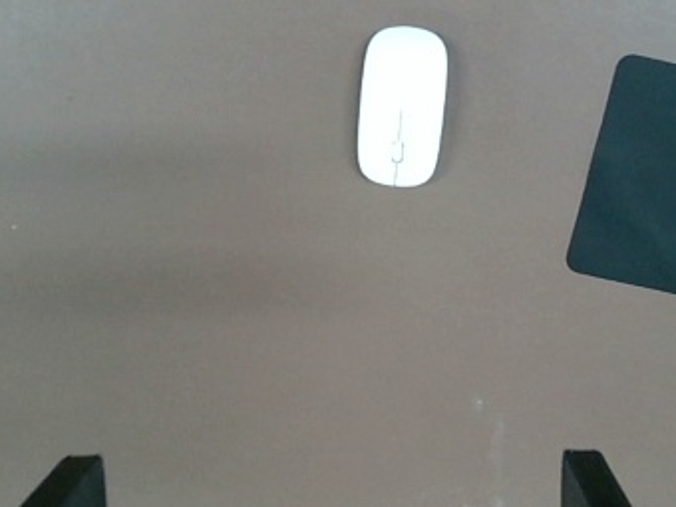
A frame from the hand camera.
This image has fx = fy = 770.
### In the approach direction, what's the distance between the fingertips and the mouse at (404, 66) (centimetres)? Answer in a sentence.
The remaining forward travel before the fingers are even with the mouse at (404, 66) is 38.3 centimetres.

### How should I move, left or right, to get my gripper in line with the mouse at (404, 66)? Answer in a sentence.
To bring the tool in line with the mouse at (404, 66), nudge it right.

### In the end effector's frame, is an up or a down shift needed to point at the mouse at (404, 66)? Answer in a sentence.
In the tool frame, the vertical direction toward the mouse at (404, 66) is up.

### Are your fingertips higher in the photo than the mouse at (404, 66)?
No.

